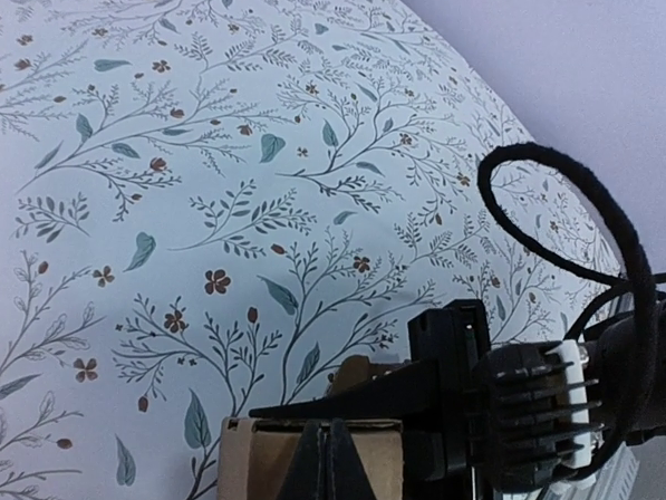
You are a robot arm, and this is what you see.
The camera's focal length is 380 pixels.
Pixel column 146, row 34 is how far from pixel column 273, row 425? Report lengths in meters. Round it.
0.35 meters

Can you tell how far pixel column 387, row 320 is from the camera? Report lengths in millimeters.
261 millimeters

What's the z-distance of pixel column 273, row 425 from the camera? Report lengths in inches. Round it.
4 inches

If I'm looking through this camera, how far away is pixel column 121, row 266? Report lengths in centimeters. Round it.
20 centimeters

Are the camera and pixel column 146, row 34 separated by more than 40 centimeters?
No

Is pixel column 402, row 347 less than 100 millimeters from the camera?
No

